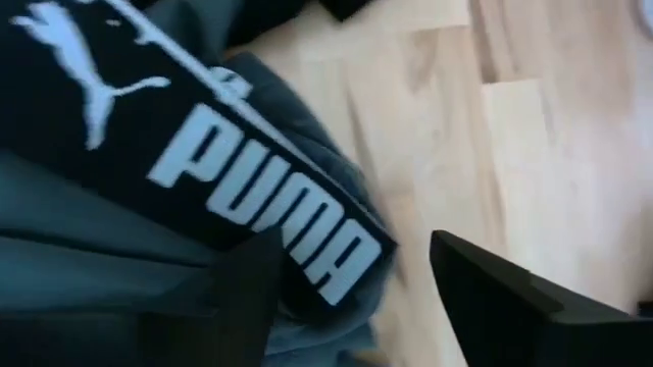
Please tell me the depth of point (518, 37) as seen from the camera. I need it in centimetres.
approximately 17 cm
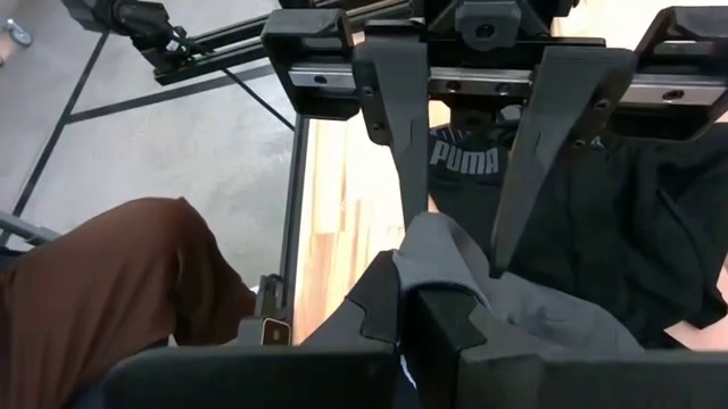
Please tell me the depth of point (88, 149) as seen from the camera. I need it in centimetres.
approximately 183 cm
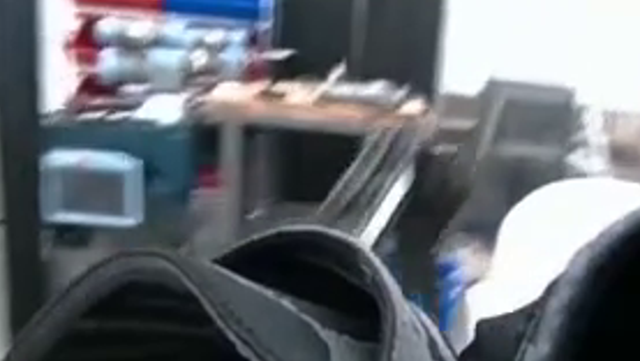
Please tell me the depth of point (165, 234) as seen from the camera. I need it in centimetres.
approximately 263 cm
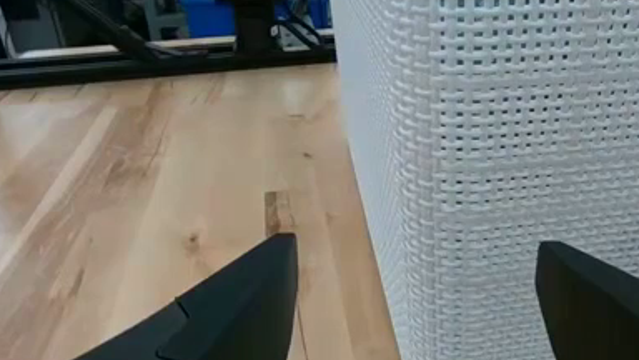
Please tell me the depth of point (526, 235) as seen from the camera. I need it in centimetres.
approximately 17 cm
